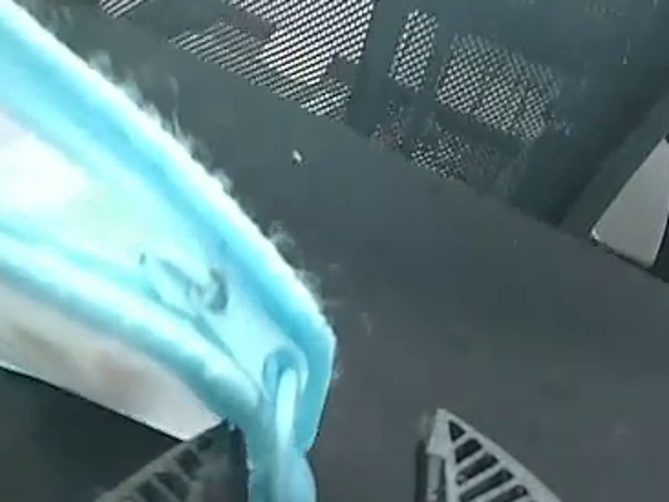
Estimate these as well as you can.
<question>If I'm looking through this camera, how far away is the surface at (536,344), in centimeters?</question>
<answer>Approximately 36.2 cm.</answer>
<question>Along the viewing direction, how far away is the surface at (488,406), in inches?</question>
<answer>I'd say 12.8 in.</answer>
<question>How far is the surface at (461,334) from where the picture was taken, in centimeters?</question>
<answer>The depth is 35.7 cm.</answer>
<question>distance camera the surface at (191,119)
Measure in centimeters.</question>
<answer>Depth: 45.3 cm.</answer>
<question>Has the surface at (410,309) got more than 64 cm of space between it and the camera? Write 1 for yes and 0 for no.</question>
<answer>0</answer>
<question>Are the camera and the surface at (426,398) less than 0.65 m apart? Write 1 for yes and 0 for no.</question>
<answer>1</answer>
